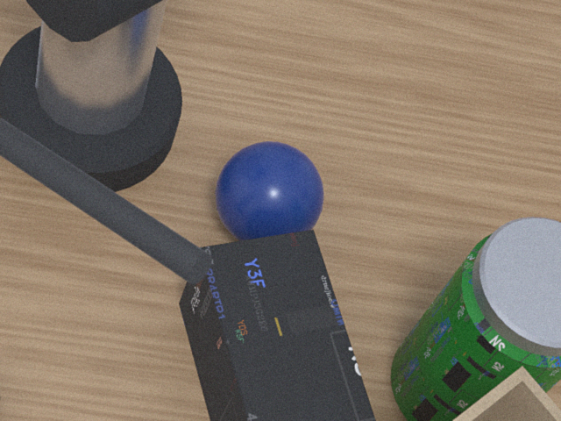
Input: is the camera less than 100 centimeters away from the ball @ (268, 191)
Return a boolean.
Output: true
Input: Looking at this photo, would you say the point at (221, 248) is nearer to the camera than the point at (39, 149)? Return a boolean.
Output: false
Input: Looking at this photo, what's the depth of the point at (505, 331), in cm? Reply in plain English.
Output: The camera sees the point at (505, 331) at a depth of 65.2 centimeters.
Input: Which is closest to the camera between the point at (258, 391) and the point at (243, 130)? Reply in plain English.
Output: Comparing the point at (258, 391) and the point at (243, 130), the smaller distance from the camera belongs to the point at (258, 391).
Input: what's the real distance the point at (505, 331) to the ball @ (268, 191)
[cm] Reply in plain English.
Output: Going straight from the point at (505, 331) to the ball @ (268, 191) covers 17.7 centimeters.
Input: Tell me how far into the scene the point at (48, 110) sits, measured from the camera. [cm] Reply in plain English.
Output: From where the picture was taken, the point at (48, 110) is about 78.2 centimeters away.
